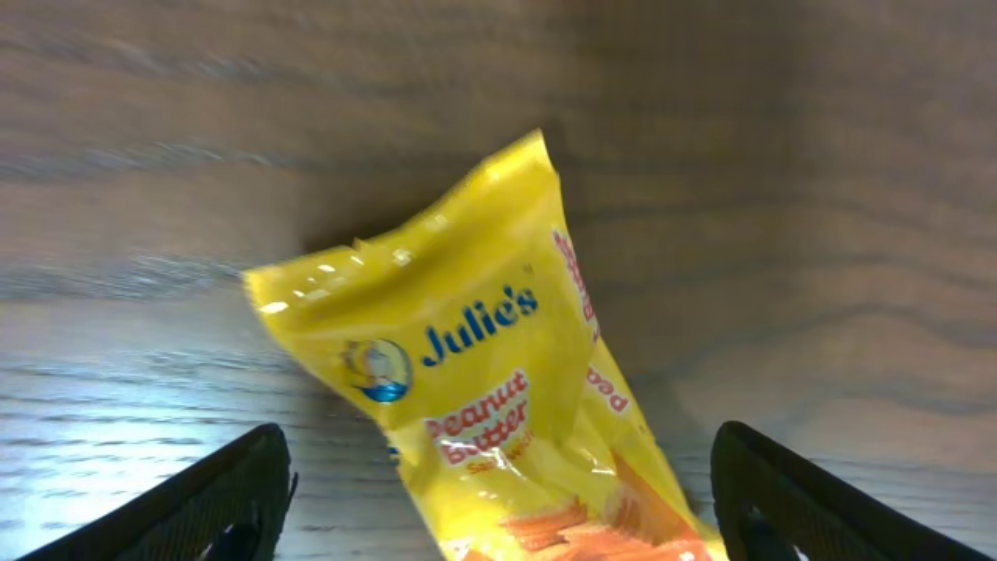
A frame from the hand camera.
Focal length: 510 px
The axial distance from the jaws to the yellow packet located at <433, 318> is 0.7 centimeters.
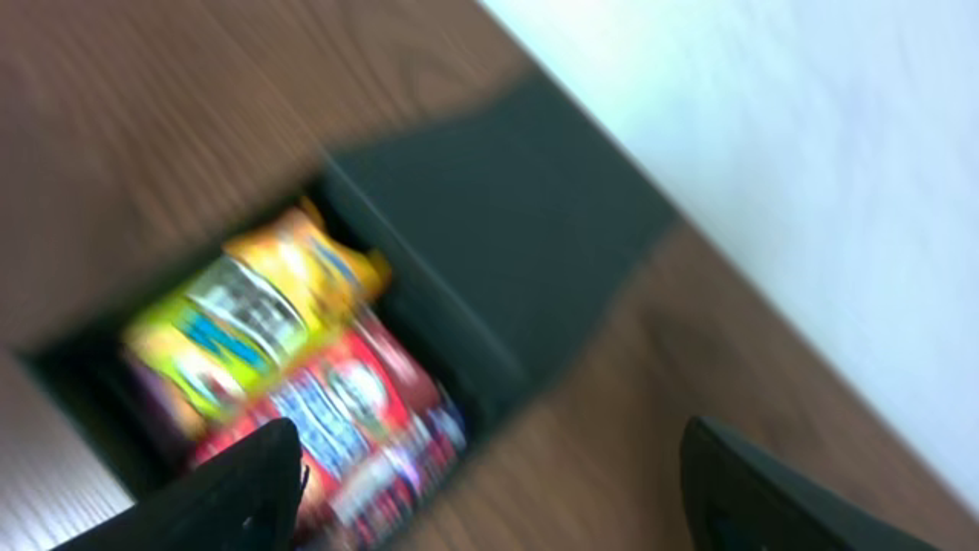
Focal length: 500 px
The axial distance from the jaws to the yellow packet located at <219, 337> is 18.2 centimeters.
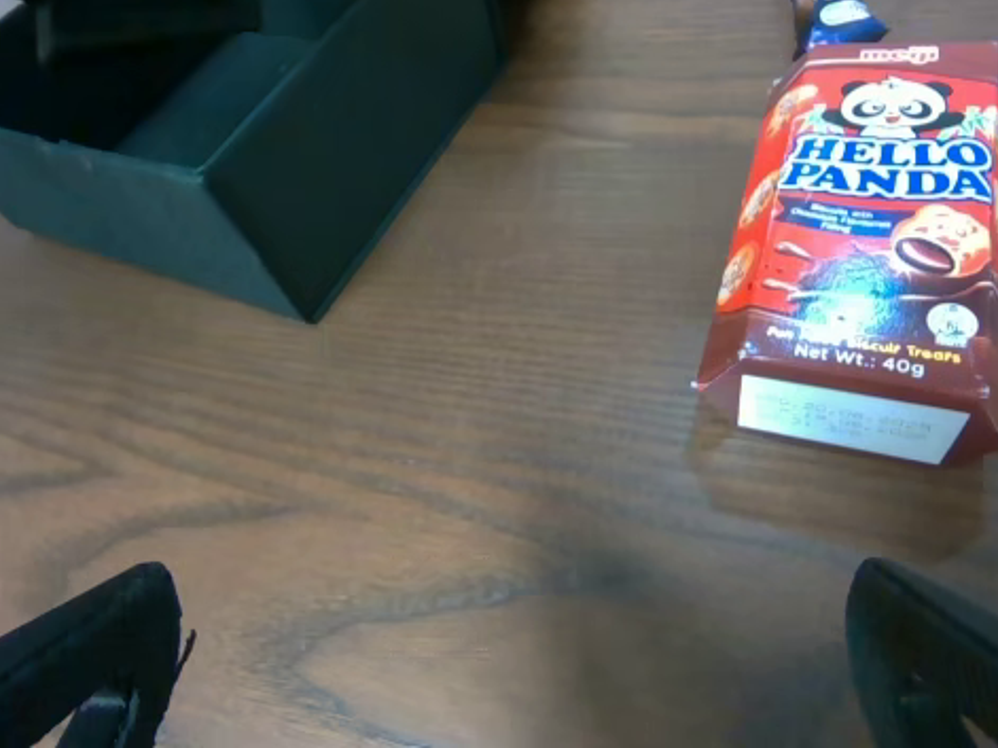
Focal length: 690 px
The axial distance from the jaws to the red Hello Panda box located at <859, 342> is 8.9 centimeters.
